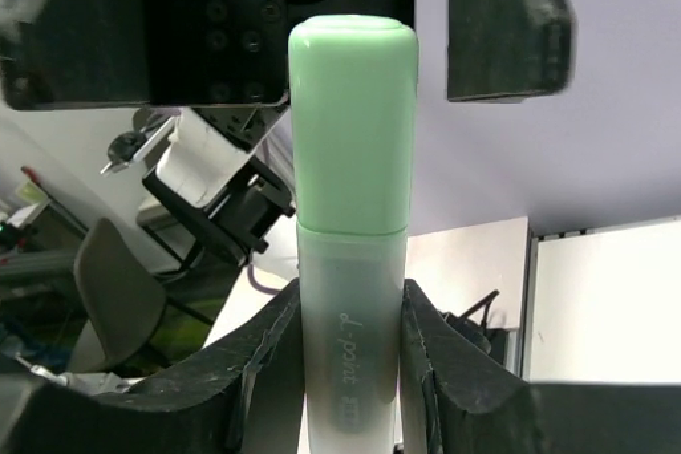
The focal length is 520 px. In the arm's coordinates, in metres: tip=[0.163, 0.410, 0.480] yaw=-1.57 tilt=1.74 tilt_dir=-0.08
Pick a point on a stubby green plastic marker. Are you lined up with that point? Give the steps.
Stubby green plastic marker: pixel (352, 64)
Spot straight below the gripper: (353, 290)
Offset right in the image ≈ 0.035 m
Offset up in the image ≈ -0.012 m (measured in the arm's xy plane; from this camera angle, the point appears above the landing spot)
Image right, in the arm's axes = (cos(yaw), sin(yaw)) = (cos(-1.57), sin(-1.57)) = (0.001, -1.000)
Image up, in the arm's axes = (-sin(yaw), cos(yaw)) = (1.000, 0.001)
Move = offset right × image right + offset up × image up = 0.035 × (0.001, -1.000) + (-0.012) × (1.000, 0.001) = (-0.012, -0.035) m
New position = tip + move = (0.163, 0.410) + (-0.012, -0.035) = (0.151, 0.375) m
Distance to move = √((-0.012)² + (-0.035)²) = 0.037 m
Lined up (within 0.02 m)? 0.037 ≥ 0.02, so no
